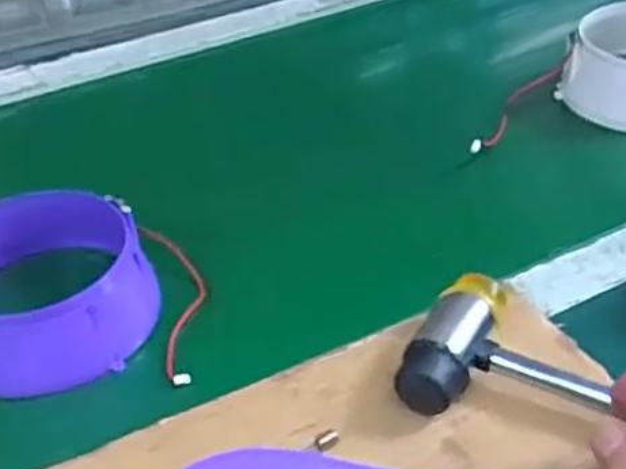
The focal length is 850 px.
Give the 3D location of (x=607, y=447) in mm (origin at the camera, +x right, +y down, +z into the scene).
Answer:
(115, 83, 320)

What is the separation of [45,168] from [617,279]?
2.372 ft

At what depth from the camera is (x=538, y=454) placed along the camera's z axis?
38.7 centimetres

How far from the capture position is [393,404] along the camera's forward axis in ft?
1.356

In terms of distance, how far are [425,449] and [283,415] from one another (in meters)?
0.074

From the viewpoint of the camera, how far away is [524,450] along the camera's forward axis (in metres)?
0.390

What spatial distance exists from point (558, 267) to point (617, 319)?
4.5 centimetres

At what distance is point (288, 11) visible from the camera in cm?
81.8

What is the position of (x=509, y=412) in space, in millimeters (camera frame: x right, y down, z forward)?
(96, 87, 403)

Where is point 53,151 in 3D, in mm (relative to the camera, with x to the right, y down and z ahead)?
(-302, -96, 1009)

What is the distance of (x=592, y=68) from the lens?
0.634 m

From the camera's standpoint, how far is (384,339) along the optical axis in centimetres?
44.6

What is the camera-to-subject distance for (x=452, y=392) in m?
0.394

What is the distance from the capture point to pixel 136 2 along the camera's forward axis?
0.823m

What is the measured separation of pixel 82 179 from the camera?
3.426 feet

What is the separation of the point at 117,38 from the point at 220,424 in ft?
1.587

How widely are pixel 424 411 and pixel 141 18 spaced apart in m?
0.542

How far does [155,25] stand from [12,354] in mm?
440
